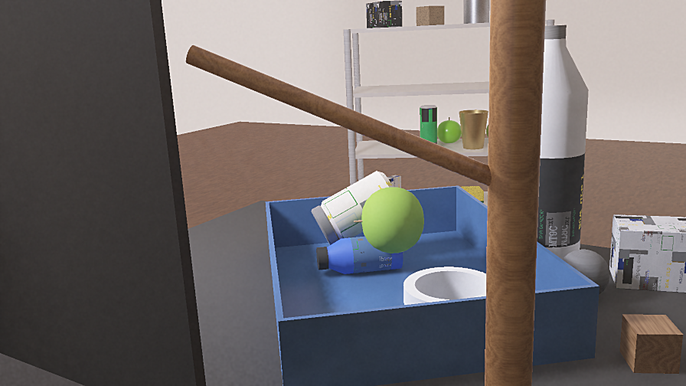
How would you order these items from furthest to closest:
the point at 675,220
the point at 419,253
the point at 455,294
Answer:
the point at 419,253, the point at 675,220, the point at 455,294

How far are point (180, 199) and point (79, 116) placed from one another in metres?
0.084

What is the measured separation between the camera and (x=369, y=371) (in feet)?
1.830

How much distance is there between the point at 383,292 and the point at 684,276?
1.156 feet

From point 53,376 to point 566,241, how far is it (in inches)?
23.65

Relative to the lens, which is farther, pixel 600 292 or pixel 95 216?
pixel 600 292

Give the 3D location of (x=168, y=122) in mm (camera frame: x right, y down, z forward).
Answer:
(-95, -38, 331)

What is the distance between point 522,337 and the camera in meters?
0.310

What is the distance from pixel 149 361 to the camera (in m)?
0.388

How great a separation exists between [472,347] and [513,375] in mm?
259

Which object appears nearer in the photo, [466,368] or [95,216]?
[95,216]

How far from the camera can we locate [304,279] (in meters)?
0.806

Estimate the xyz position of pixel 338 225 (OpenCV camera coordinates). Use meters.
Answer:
(-0.007, 0.043, 0.810)

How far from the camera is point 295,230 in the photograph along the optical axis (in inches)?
36.54

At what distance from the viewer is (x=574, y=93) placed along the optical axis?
726 millimetres

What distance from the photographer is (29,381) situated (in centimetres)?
57.9

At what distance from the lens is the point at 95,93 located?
352 millimetres

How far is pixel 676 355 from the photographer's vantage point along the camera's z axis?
55.4cm

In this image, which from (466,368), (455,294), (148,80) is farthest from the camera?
(455,294)

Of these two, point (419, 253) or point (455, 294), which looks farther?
point (419, 253)

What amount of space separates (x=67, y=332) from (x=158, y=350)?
0.299 ft

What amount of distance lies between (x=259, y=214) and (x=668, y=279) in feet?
2.202

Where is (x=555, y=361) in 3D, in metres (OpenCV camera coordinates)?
(0.203, 0.162, 0.585)
